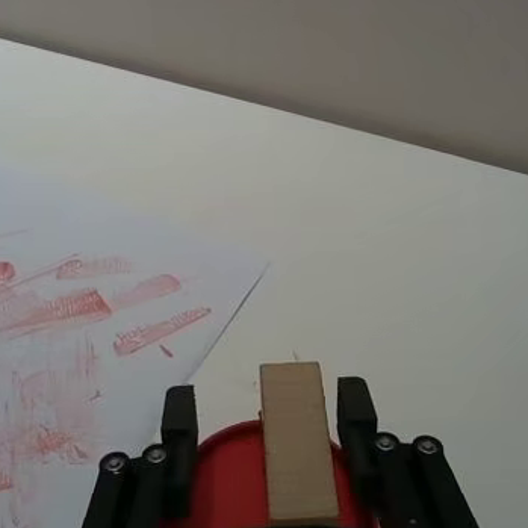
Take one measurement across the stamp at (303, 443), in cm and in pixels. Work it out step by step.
Physical size ≈ 1.7 cm
Opposite edges: (264, 446), (331, 441)
Size in the image = √((331 − 264)² + (446 − 441)²) = 67 px
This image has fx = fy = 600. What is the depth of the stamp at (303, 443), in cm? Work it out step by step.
Distance from the camera = focal length × physical size / size in the image = 600 × 1.7 / 67 = 15.2 cm
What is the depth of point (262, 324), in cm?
24.4
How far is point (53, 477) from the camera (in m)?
0.19
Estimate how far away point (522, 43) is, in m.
0.31
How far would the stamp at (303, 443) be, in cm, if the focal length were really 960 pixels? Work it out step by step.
Distance from the camera = focal length × physical size / size in the image = 960 × 1.7 / 67 = 24.4 cm
